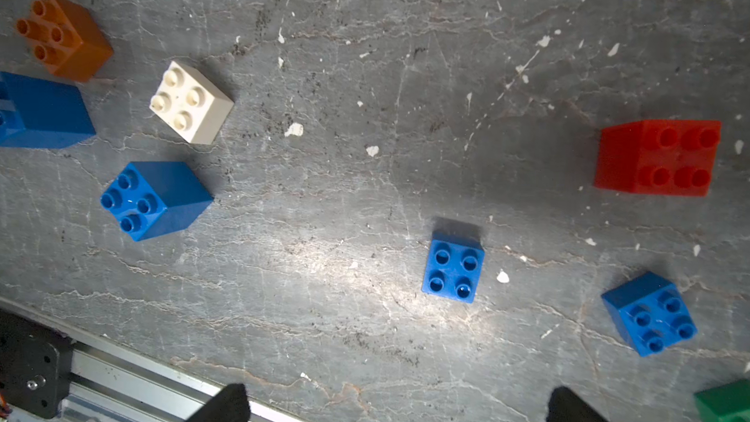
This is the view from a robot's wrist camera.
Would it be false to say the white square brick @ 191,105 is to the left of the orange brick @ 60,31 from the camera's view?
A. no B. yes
B
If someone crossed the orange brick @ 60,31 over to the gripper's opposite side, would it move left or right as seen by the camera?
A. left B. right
B
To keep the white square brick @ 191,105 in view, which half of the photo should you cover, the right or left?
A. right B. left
A
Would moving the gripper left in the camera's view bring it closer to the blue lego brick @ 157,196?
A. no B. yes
B
